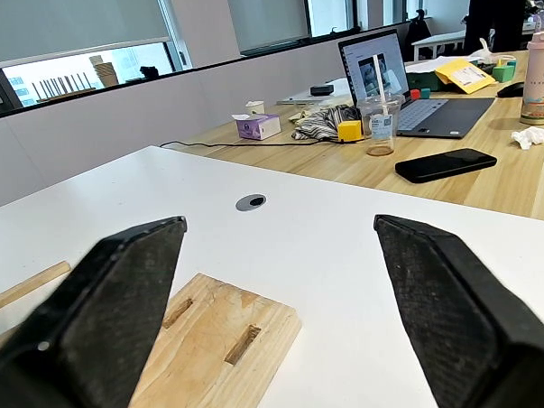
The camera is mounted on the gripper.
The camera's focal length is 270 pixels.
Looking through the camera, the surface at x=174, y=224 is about 92 millimeters away.
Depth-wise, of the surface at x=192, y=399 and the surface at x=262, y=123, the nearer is the surface at x=192, y=399.
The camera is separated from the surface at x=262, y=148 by 859 millimeters.
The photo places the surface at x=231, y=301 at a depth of 281 millimeters.
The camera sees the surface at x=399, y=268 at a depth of 83 millimeters.
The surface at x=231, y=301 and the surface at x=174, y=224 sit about 211 millimeters from each other.
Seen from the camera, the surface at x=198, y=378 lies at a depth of 214 millimeters.
